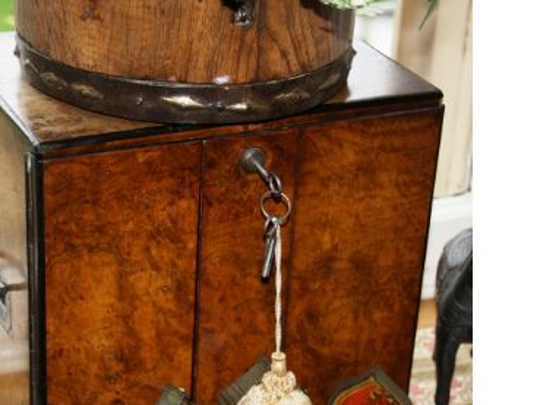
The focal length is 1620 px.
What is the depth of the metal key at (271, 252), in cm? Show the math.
Opposite edges: (273, 216), (264, 281)
Real size ≈ 5.0 cm
Size in pixels = sqrt((273 - 264)^2 + (281 - 216)^2) = 66 px
Depth = focal length * real size / size in pixels = 1620 * 5.0 / 66 = 122.7 cm
